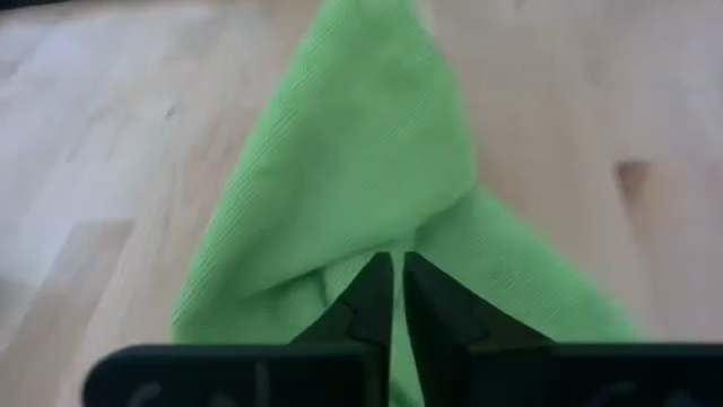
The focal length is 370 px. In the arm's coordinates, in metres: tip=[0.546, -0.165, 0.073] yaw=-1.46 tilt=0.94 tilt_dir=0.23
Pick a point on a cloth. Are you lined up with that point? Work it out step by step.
Cloth: pixel (353, 185)
Where the gripper would land if lowered vertically: (412, 331)
Offset right in the image ≈ -0.018 m
Offset up in the image ≈ 0.047 m
Image right, in the arm's axes = (cos(yaw), sin(yaw)) = (cos(-1.46), sin(-1.46)) = (0.111, -0.994)
Image up, in the arm's axes = (-sin(yaw), cos(yaw)) = (0.994, 0.111)
Move = offset right × image right + offset up × image up = -0.018 × (0.111, -0.994) + 0.047 × (0.994, 0.111) = (0.045, 0.023) m
Target = tip + move = (0.546, -0.165) + (0.045, 0.023) = (0.591, -0.142) m
Length of the move = √(0.045² + 0.023²) = 0.051 m
Lined up (within 0.02 m)? 0.051 ≥ 0.02, so no
